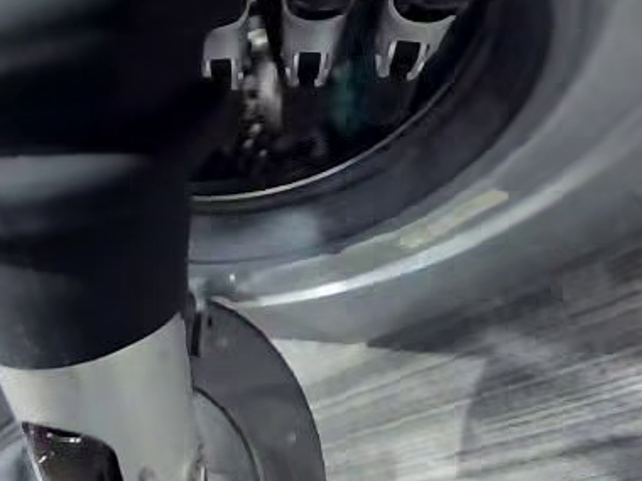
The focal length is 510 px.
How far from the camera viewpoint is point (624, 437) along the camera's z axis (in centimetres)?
55.8

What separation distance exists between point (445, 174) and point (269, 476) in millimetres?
293

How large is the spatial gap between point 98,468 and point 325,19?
0.360 ft

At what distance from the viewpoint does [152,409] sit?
0.085 metres

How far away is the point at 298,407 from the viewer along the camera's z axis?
0.479 m

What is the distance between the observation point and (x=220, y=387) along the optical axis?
0.422 m

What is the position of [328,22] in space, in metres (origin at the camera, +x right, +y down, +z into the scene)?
(0.002, -0.055, 0.130)

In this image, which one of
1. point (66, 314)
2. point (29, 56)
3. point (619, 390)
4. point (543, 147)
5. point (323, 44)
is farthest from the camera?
point (619, 390)

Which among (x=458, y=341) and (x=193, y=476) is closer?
(x=193, y=476)

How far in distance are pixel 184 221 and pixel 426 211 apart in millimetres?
383

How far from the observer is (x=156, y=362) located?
0.282 feet

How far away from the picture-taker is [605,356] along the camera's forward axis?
579 mm

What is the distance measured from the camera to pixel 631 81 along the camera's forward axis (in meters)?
0.322

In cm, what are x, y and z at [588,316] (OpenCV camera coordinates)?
(27.4, 7.9, 59.5)

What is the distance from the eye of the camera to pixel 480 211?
0.442 meters

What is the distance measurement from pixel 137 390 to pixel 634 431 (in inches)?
23.35

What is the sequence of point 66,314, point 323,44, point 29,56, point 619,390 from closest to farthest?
point 29,56, point 66,314, point 323,44, point 619,390

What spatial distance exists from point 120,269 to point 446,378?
655 millimetres

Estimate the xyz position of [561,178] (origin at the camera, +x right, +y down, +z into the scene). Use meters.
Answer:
(0.174, -0.047, 0.417)

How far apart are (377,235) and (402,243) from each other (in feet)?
0.080

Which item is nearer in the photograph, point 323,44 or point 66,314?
point 66,314

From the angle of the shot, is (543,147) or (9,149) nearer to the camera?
(9,149)

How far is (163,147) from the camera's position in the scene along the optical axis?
54 millimetres
